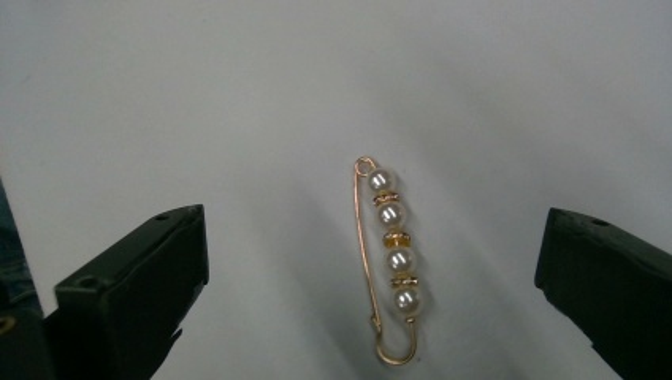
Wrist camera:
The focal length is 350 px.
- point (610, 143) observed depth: 13 cm.
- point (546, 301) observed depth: 12 cm.
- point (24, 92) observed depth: 19 cm.
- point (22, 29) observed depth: 21 cm.
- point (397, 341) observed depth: 12 cm.
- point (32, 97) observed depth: 19 cm.
